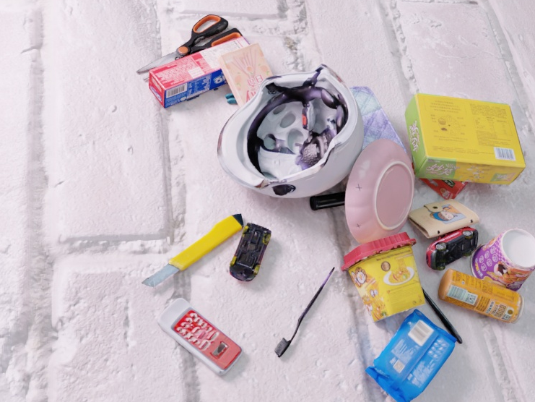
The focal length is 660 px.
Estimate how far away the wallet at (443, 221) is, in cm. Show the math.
Endpoints: (416, 227), (471, 210)
Real size ≈ 10.8 cm
Apparent size = sqrt((471 - 416)^2 + (227 - 210)^2) = 58 px
Distance = focal length * real size / apparent size = 660 * 10.8 / 58 = 122.9 cm
